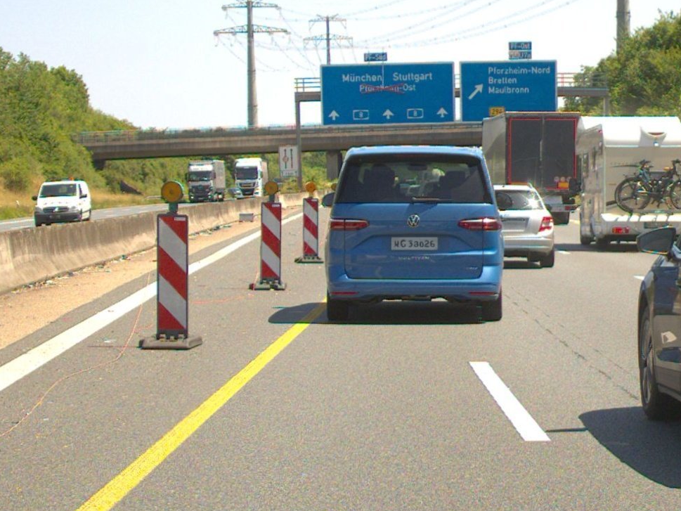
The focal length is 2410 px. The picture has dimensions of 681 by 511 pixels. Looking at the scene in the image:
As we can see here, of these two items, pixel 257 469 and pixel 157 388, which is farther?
pixel 157 388

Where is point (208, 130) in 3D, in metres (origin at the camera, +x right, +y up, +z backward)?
(-1.18, 1.11, -21.64)

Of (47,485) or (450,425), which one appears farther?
(450,425)

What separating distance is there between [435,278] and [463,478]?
41.0ft

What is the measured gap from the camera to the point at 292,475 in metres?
12.5

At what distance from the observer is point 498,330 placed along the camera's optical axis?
24.6 meters

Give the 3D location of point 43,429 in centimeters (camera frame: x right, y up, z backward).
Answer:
(-181, -105, -1480)

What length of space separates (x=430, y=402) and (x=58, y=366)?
408 centimetres

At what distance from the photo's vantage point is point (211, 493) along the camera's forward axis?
1172 cm

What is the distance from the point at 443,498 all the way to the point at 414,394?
17.9 feet

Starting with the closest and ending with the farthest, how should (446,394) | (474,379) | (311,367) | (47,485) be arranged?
(47,485) → (446,394) → (474,379) → (311,367)

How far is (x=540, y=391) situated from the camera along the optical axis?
17.2 m

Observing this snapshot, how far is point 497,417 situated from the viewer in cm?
1544

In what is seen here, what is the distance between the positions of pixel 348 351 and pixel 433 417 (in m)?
6.11

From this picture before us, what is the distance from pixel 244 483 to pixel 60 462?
1.37m

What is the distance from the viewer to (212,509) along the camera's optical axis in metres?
11.2

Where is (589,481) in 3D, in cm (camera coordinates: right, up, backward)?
(126, -113, -1212)

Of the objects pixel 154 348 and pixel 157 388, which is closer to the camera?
pixel 157 388

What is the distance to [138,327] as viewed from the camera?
2440 centimetres

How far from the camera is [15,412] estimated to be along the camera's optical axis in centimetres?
1572

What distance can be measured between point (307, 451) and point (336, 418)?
1.75 meters

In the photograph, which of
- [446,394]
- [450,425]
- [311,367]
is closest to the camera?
[450,425]

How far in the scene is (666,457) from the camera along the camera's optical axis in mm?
13201
